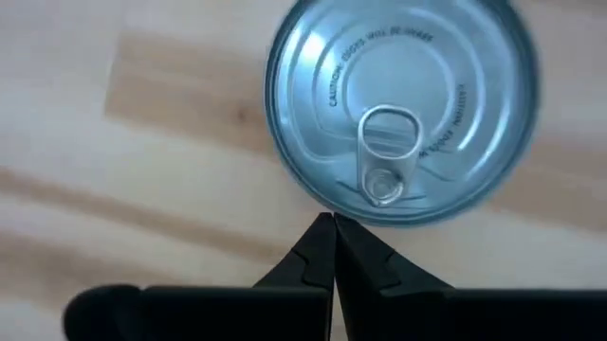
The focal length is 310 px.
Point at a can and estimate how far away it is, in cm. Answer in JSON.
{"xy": [401, 95], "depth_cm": 12.8}
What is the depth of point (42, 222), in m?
0.135
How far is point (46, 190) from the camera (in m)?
0.134
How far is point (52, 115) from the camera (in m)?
0.133
